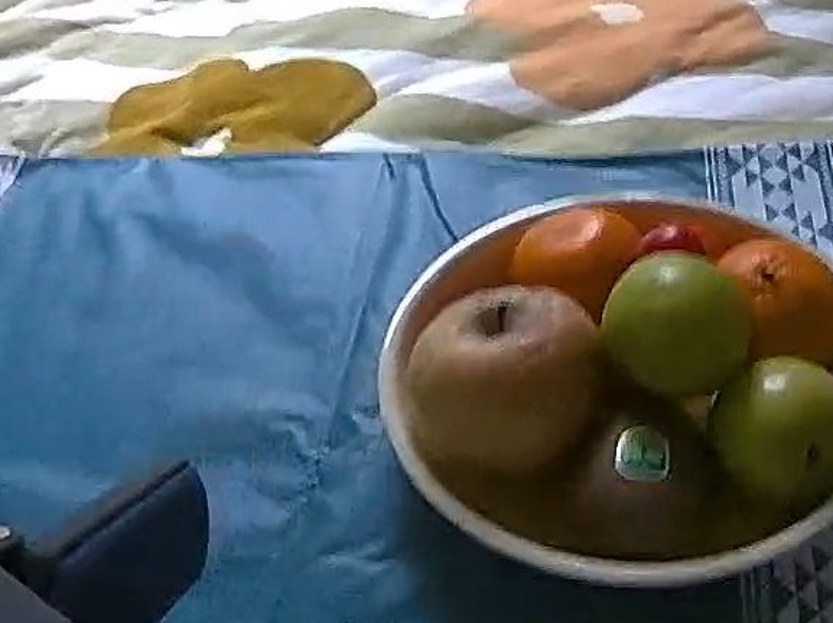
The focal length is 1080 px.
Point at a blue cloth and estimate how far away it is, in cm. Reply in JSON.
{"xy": [176, 310], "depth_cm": 49.0}
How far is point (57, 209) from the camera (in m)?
0.553
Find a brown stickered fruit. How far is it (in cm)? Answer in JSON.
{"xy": [638, 476], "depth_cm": 35.9}
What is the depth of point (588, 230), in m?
0.448
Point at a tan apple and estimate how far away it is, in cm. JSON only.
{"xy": [501, 375], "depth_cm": 37.0}
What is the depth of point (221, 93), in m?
0.971
